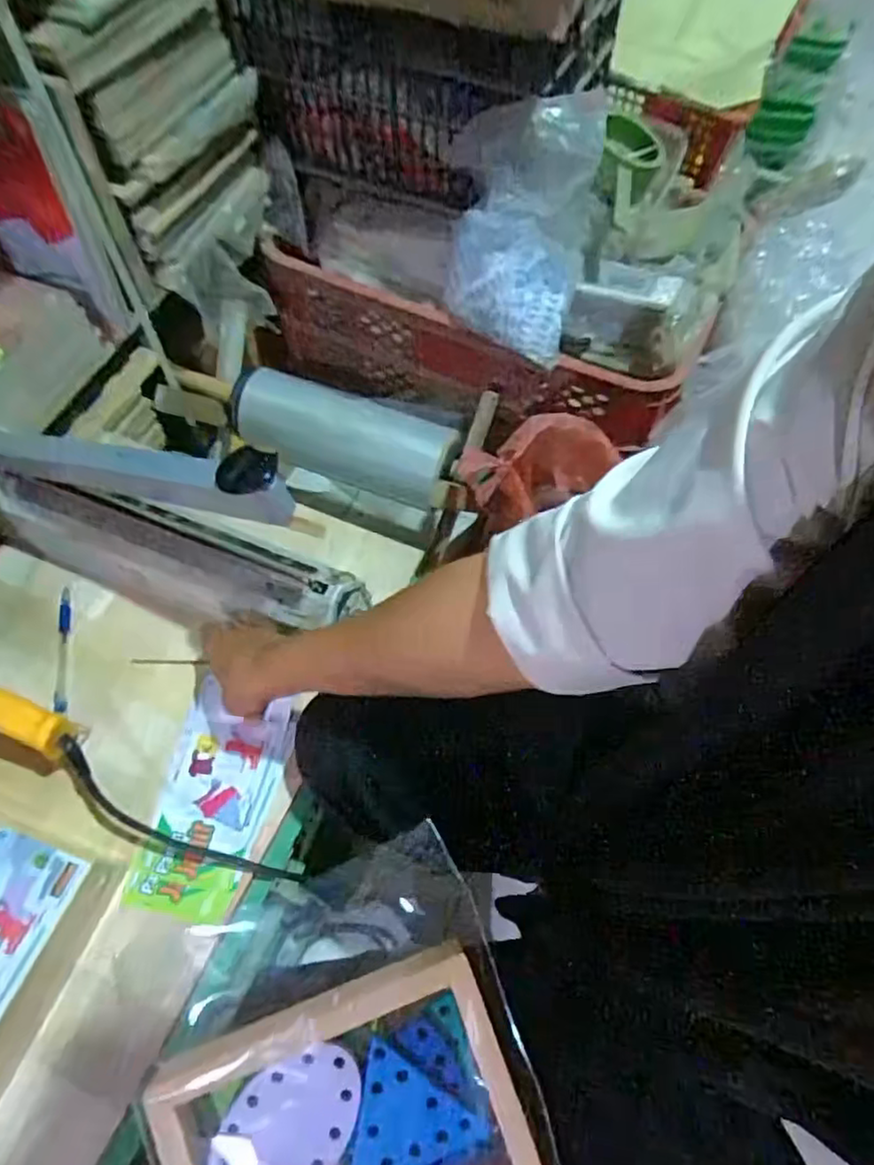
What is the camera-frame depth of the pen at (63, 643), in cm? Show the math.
Opposite edges: (66, 587), (60, 714)
Actual size parallel to the image plane ≈ 12.1 cm
Apparent size = √((66 - 60)² + (714 - 587)²) = 127 px
Focal length ≈ 660 px
Depth = focal length · actual size / apparent size = 660 · 12.1 / 127 = 62.9 cm
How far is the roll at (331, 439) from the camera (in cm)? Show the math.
Opposite edges: (230, 400), (449, 472)
Actual size parallel to the image plane ≈ 29.7 cm
Apparent size = √((449 - 230)² + (472 - 400)²) = 231 px
Depth = focal length · actual size / apparent size = 660 · 29.7 / 231 = 84.9 cm
